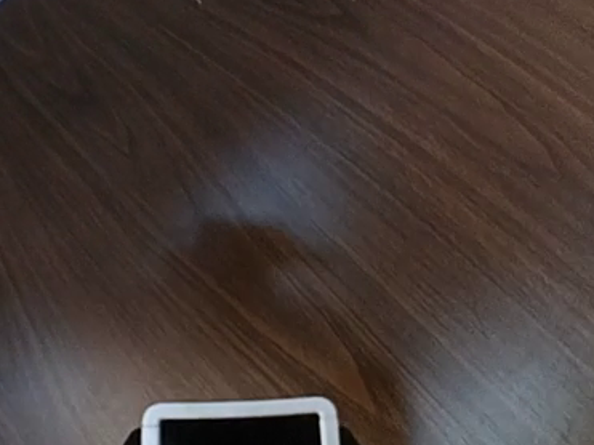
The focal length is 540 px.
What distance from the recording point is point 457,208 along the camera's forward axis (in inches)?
13.14

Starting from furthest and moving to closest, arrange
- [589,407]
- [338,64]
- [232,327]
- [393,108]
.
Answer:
[338,64] → [393,108] → [232,327] → [589,407]

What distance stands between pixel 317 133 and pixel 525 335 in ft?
0.637

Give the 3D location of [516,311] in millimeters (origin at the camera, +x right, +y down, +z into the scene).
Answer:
(130, 54, 303)

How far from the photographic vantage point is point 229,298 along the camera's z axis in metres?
0.353

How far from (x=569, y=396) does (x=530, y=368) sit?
29 mm

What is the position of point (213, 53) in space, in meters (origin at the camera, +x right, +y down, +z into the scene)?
(-0.068, -0.140, 0.431)

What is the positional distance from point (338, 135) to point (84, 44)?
11.16 inches

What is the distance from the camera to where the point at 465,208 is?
1.091 ft

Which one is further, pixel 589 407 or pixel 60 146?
pixel 60 146

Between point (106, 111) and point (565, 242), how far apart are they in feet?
1.219

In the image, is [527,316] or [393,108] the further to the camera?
[393,108]

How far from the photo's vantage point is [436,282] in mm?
322

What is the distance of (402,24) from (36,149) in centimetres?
33.5

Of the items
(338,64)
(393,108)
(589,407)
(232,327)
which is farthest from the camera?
(338,64)

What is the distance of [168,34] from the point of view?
1.486 feet

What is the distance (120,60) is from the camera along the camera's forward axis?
0.459 metres

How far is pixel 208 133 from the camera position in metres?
0.403

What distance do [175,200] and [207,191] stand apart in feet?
0.085

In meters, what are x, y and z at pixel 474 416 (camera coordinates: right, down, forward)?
(0.103, 0.112, 0.289)

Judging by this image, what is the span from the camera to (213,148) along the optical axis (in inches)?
15.64

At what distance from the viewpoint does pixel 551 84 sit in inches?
13.53
